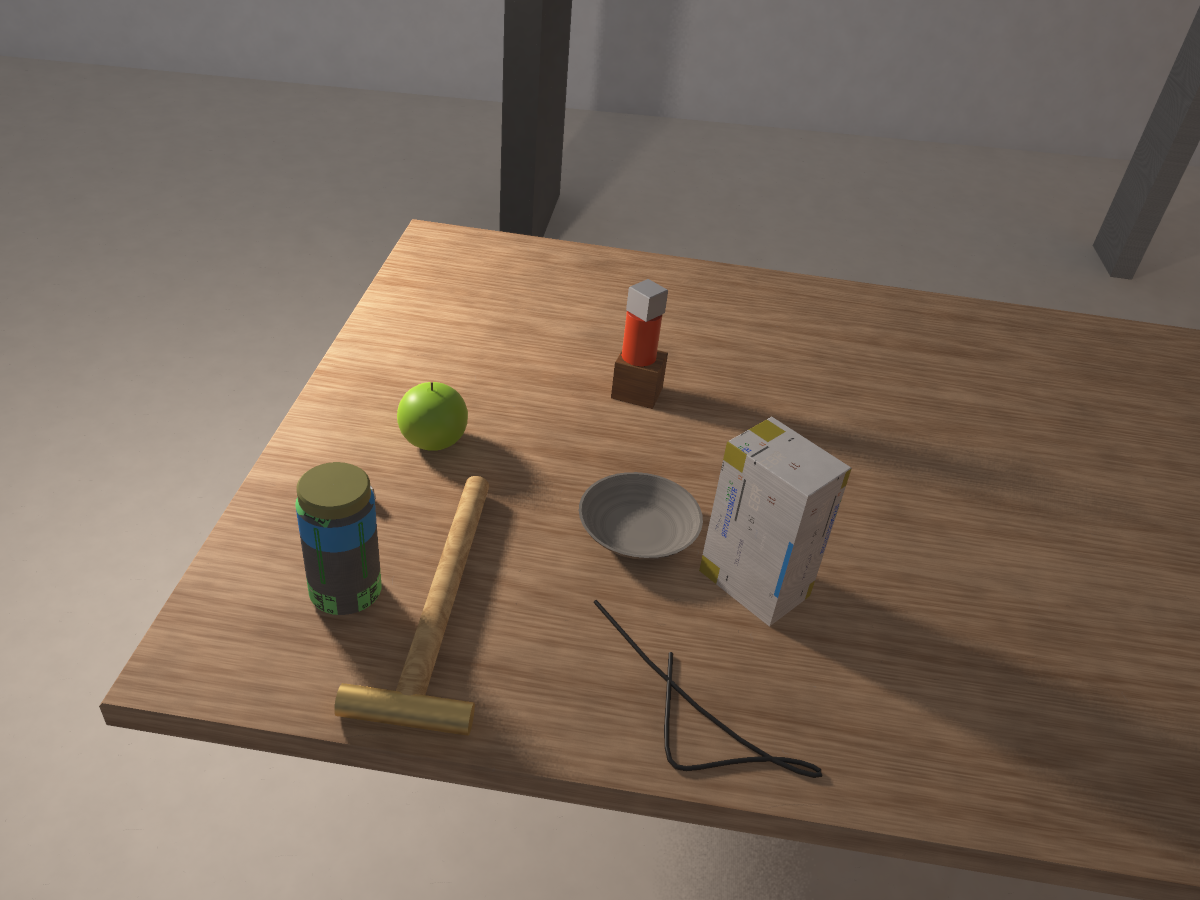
### Find the real distance, not the image one, between the bowl located at x=640, y=515 and the cylinder located at x=641, y=340. (in cm)
21.9 centimetres

### teleop here, will the box located at x=772, y=518 fit between the pads at 18 centimetres open? Yes or no?
yes

### Range to the block located at x=647, y=300? (in cm)
108.8 centimetres

